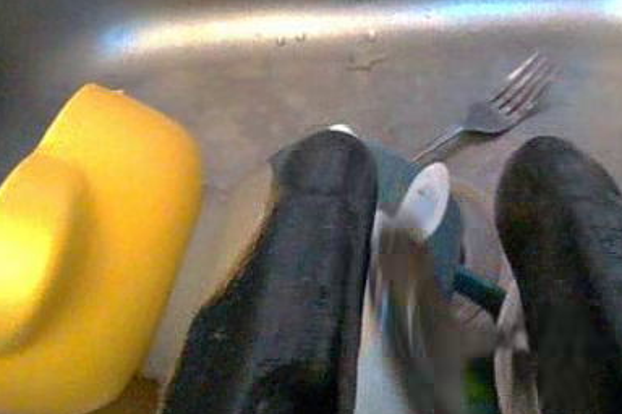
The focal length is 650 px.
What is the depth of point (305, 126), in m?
0.32
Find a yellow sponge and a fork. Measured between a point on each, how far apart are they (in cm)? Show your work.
Yellow sponge: pixel (75, 249), depth ≈ 15.7 cm
Fork: pixel (488, 117), depth ≈ 32.8 cm
Difference across the image ≈ 13.0 cm
Depth difference = 32.8 − 15.7 = 17.1 cm
Total distance = √(difference across the image² + depth difference²) = √(13.0² + 17.1²) = 21.5 cm
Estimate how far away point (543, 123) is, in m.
0.33
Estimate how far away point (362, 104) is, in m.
0.33
